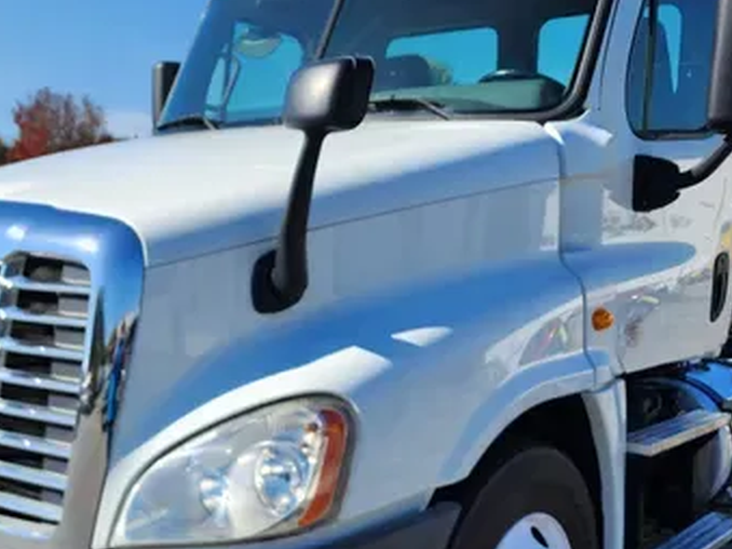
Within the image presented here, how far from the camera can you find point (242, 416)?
2382 mm

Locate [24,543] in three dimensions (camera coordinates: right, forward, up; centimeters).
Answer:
(-81, 246, -64)

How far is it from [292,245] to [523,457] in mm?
927

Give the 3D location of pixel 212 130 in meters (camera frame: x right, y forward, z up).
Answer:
(-0.59, 4.09, 0.55)

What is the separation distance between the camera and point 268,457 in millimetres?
2344

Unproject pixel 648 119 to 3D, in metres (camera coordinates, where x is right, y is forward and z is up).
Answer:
(1.02, 3.88, 0.56)

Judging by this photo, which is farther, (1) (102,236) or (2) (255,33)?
(2) (255,33)

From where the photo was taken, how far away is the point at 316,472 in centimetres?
235

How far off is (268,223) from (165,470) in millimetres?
672

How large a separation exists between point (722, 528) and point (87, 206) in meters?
2.92

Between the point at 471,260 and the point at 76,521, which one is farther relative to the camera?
the point at 471,260

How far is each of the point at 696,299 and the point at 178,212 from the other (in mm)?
2424

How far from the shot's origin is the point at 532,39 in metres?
3.74

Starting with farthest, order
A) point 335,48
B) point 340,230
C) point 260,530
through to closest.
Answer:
point 335,48
point 340,230
point 260,530

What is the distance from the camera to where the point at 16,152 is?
51.3m

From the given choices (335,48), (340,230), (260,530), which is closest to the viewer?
(260,530)

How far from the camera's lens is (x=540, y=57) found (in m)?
3.70

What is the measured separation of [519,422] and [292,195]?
105 centimetres

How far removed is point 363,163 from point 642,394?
5.80ft

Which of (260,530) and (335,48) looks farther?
(335,48)

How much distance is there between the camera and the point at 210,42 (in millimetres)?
4553

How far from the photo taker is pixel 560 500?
311cm

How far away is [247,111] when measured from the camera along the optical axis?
4178 millimetres
